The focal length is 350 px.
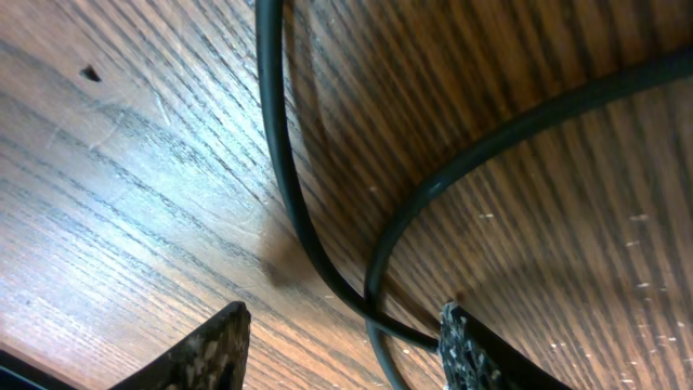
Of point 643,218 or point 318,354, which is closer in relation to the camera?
point 643,218

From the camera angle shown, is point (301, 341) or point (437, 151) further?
point (301, 341)

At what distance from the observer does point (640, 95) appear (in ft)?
0.18

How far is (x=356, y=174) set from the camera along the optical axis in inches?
2.89

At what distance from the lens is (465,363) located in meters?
0.08

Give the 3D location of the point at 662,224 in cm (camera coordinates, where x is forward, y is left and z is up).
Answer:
(6.6, -6.0, -0.5)

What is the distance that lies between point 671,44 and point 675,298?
5.8cm

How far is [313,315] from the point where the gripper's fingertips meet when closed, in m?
0.02

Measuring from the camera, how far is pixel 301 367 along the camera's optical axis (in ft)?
0.43

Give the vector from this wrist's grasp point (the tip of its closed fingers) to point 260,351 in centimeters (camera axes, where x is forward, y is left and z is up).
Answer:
(3.4, 3.1, -2.3)

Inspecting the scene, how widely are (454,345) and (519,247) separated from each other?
0.03 m

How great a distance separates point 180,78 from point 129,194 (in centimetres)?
4.0

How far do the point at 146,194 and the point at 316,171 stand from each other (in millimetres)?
47

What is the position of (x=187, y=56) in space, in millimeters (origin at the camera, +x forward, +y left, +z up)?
(65, 30, 26)

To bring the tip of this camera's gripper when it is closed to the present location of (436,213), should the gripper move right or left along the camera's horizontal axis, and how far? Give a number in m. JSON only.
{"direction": "right", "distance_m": 0.020}

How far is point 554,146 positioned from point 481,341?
0.132 feet

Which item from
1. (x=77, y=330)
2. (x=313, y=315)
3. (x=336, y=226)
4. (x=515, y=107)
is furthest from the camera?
(x=77, y=330)

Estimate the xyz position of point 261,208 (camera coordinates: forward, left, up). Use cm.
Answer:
(8.4, 2.1, -0.3)

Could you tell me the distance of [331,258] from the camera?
0.297 feet

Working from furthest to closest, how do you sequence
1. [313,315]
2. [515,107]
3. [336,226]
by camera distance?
[313,315] → [336,226] → [515,107]

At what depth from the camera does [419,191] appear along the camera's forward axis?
2.79 inches

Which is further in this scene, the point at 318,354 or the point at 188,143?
the point at 318,354

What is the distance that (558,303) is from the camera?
0.09 m

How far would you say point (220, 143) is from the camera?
75mm

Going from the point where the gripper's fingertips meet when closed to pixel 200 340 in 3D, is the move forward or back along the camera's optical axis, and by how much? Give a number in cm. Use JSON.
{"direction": "back", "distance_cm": 2.6}

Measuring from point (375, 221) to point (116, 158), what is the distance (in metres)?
0.06

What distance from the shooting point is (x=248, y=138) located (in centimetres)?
7.3
